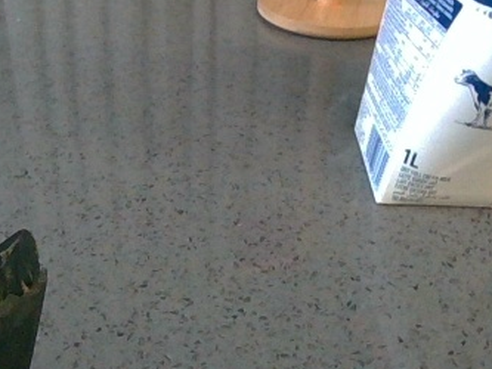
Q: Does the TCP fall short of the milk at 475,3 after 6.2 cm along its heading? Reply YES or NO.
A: YES
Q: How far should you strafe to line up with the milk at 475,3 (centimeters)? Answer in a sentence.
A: Seen from the wrist camera, the milk at 475,3 is offset from the fingertips by 9 cm right.
